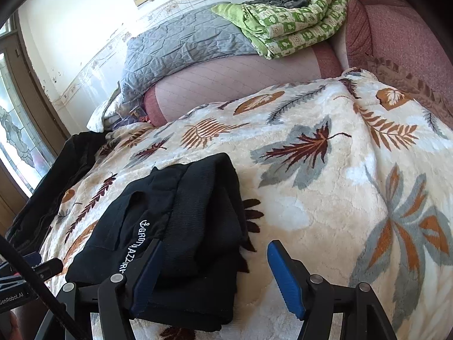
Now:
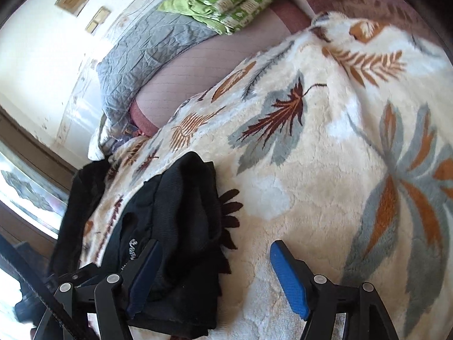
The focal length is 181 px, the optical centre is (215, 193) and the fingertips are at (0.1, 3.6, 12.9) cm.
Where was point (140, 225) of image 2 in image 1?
[155, 208]
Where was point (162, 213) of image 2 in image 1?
[187, 202]
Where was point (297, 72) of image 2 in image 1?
[325, 116]
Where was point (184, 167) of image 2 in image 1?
[217, 165]
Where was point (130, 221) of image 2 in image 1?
[139, 201]
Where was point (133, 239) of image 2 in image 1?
[145, 220]
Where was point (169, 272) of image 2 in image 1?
[196, 259]
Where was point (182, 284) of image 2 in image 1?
[205, 275]
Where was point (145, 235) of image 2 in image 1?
[160, 219]
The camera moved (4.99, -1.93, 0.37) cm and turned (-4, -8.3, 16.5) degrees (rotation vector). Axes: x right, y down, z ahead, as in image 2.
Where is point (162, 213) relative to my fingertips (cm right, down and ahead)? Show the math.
Match in image 1: (187, 202)
Lens distortion: small
With the camera's turn undone = (187, 202) rotated by (4, 8.3, -16.5) degrees = (215, 193)
Parallax in x = 215 − 162 = 53 px
Pixels from centre = 215 − 215 = 0 px
Depth = (focal length × move right − pixels from centre × move ahead) ÷ parallax = (181 × 4.99 − 0 × 0.37) ÷ 53 = (903.19 − 0) ÷ 53 = 903.19 ÷ 53 = 17.0 cm
Right of the camera ≈ -5.2 cm
Down from the camera ≈ 1.9 cm
From the fingertips = (right, down, depth) − fingertips = (-5.2, 1.9, 17.0) − (0.1, 3.6, 12.9) = (-5.3, -1.7, 4.1) cm
Between the fingers? no
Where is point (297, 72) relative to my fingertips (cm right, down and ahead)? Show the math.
Match in image 1: (325, 116)
Lens distortion: too large to triangulate
Depth ≈ 20.0 cm
Right of the camera ≈ 11.9 cm
Down from the camera ≈ -17.6 cm
From the fingertips = (right, down, depth) − fingertips = (11.9, -17.6, 20.0) − (0.1, 3.6, 12.9) = (11.8, -21.2, 7.1) cm
Between the fingers? no
